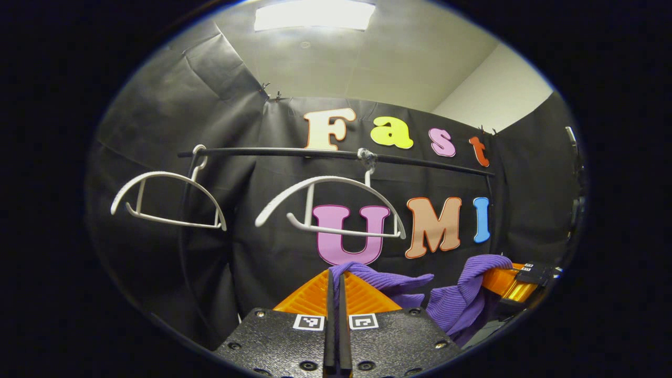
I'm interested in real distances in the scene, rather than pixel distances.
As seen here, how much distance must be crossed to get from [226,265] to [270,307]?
0.255 metres

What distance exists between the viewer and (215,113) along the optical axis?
1.382 ft

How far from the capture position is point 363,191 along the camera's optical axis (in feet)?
2.190

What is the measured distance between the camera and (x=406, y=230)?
0.606 meters

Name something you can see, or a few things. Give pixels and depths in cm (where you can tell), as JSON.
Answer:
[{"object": "black rail", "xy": [294, 153], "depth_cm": 29.2}, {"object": "purple knit garment", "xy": [462, 302]}]

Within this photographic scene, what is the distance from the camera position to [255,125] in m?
0.695

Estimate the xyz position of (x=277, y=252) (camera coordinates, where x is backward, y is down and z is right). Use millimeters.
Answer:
(-560, 254, -216)

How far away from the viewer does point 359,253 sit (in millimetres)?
593

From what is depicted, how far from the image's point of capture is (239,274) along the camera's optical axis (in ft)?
1.633

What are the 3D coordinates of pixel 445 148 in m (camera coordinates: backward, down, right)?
(-0.764, -0.274, 0.613)

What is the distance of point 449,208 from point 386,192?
32.2 cm

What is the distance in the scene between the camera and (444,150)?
2.488ft

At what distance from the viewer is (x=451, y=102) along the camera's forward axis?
55.31 inches

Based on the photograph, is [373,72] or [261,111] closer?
[261,111]

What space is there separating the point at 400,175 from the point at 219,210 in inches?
26.88

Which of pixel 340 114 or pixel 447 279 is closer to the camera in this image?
pixel 447 279

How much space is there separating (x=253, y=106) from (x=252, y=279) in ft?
2.886

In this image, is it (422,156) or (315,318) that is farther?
(422,156)
